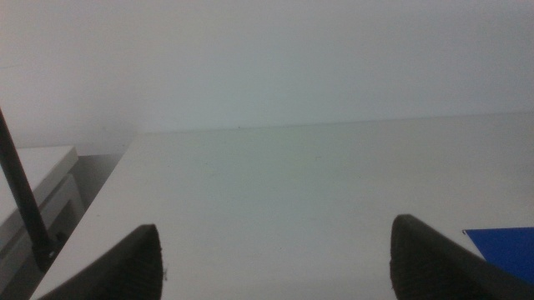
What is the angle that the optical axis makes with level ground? roughly 25 degrees
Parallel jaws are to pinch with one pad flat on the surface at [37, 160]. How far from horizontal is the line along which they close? roughly 89 degrees
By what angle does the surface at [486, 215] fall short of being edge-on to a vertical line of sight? roughly 90 degrees
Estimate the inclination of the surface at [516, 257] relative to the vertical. roughly 88 degrees
